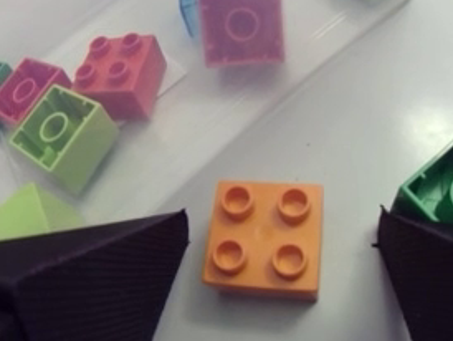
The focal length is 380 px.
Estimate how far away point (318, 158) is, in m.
0.133
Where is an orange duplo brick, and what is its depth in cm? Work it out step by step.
Position in the image: (265, 237)
Edges: (209, 233), (319, 243)
Span in the image = √((319 - 209)² + (243 - 233)²) = 110 px
Physical span ≈ 3.1 cm
Depth = focal length · physical span / span in the image = 380 · 3.1 / 110 = 10.7 cm
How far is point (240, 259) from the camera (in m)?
0.097
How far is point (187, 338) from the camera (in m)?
0.101
